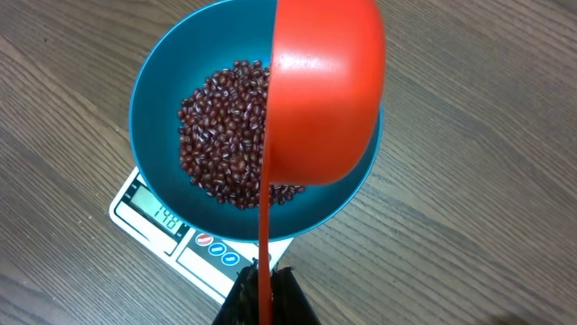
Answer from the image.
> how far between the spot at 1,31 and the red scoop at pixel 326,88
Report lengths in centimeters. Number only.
40.1
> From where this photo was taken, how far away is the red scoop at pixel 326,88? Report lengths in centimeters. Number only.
9.3
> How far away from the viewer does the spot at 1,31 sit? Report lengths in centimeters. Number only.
32.1
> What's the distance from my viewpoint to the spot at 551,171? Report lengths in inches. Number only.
12.4
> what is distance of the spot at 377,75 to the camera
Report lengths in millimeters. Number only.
98
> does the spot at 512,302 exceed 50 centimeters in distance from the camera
nope
